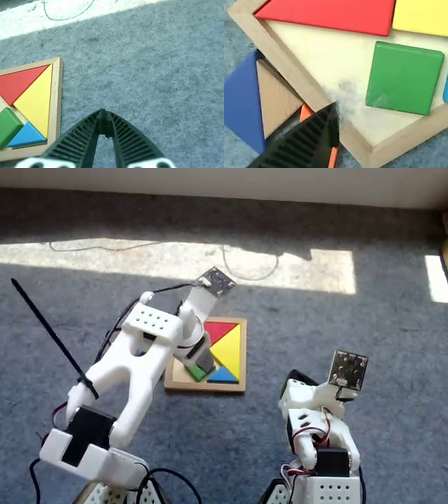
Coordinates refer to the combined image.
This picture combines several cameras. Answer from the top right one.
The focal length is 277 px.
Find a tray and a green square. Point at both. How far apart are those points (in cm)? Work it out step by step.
Tray: at (414, 130), depth ≈ 15.9 cm
Green square: at (405, 77), depth ≈ 14.7 cm
Gap across the image ≈ 3.1 cm
Depth gap = 15.9 − 14.7 = 1.2 cm
Distance = √(gap across the image² + depth gap²) = √(3.1² + 1.2²) = 3.3 cm
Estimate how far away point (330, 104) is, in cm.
12.9
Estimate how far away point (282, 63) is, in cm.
15.0
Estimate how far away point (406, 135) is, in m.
0.16
